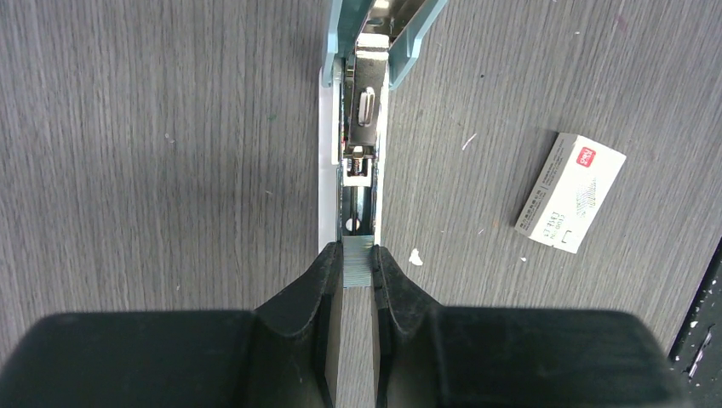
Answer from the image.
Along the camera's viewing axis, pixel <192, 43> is 15 cm out.
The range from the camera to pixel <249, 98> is 16 cm.
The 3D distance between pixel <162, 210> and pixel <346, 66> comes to 11 cm.
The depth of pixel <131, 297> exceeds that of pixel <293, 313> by 10 cm.
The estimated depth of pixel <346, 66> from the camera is 12 cm.
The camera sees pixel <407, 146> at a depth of 17 cm.
